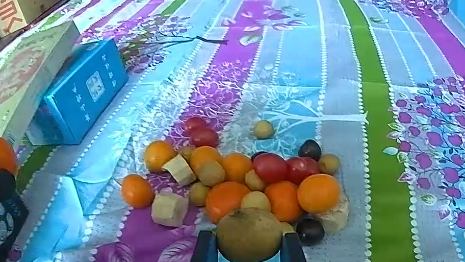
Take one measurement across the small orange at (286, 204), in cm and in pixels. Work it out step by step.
Real size ≈ 3.8 cm
Endpoints: (278, 181), (293, 221)
Size in pixels = √((293 − 278)² + (221 − 181)²) = 43 px
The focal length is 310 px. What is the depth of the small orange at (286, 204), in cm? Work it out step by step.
Distance from the camera = focal length × real size ÷ size in pixels = 310 × 3.8 ÷ 43 = 27.4 cm
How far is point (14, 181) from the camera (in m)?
0.149
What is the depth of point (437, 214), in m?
0.273
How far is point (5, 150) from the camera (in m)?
0.151
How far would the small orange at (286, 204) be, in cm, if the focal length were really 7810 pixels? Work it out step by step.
Distance from the camera = focal length × real size ÷ size in pixels = 7810 × 3.8 ÷ 43 = 690.2 cm
